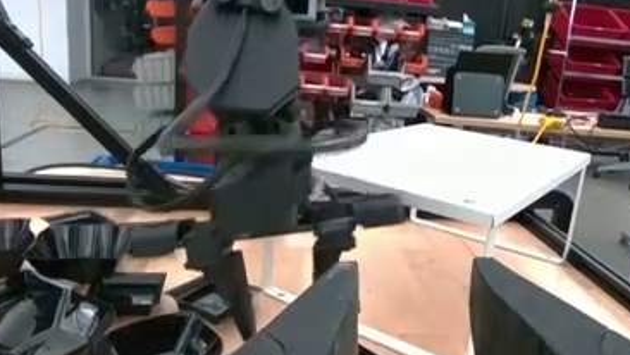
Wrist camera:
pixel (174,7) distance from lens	2540 mm
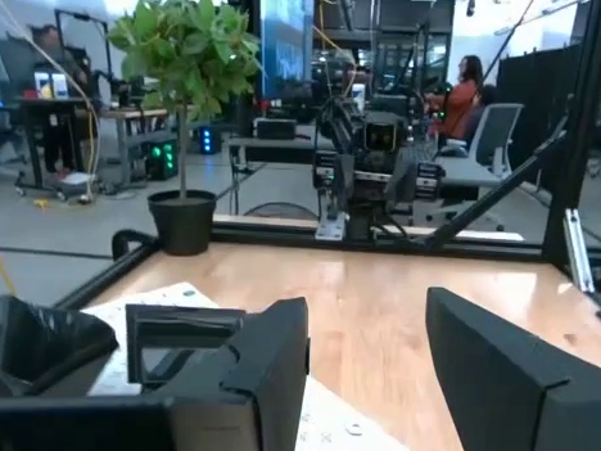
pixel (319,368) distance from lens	453 mm
